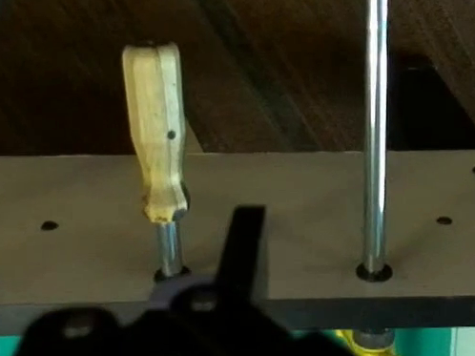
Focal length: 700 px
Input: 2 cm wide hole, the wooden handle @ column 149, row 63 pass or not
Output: No.
